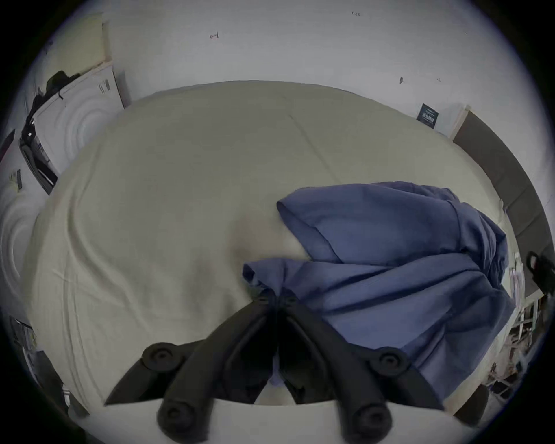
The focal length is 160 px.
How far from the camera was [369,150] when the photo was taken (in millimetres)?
271

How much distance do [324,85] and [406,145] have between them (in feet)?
1.90

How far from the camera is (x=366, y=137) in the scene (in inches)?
12.09

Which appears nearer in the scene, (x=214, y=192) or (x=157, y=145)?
(x=214, y=192)

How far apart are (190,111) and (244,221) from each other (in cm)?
51.4

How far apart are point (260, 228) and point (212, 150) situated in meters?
0.18

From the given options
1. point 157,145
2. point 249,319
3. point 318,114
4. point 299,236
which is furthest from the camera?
point 318,114

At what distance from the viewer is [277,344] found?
8.5 cm

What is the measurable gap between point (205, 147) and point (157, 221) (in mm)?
162

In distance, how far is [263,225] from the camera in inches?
6.51

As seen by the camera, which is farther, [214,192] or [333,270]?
[214,192]

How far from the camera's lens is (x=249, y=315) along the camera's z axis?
0.253 feet

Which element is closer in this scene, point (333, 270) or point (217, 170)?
point (333, 270)

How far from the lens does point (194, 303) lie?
11.9 cm

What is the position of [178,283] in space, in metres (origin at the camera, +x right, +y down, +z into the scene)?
(-0.092, 0.056, 0.128)

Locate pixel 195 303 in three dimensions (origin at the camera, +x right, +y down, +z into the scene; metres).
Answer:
(-0.071, 0.070, 0.120)

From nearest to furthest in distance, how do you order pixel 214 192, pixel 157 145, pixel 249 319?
pixel 249 319 → pixel 214 192 → pixel 157 145

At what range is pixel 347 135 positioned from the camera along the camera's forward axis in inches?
11.91

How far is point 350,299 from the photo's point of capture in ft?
0.46

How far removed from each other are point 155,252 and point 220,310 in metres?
0.10

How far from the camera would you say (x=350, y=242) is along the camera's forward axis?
16.7 centimetres

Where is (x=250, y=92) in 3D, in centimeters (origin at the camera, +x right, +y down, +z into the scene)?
(-11.2, -53.4, 53.0)

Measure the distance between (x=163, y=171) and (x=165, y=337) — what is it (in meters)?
0.24
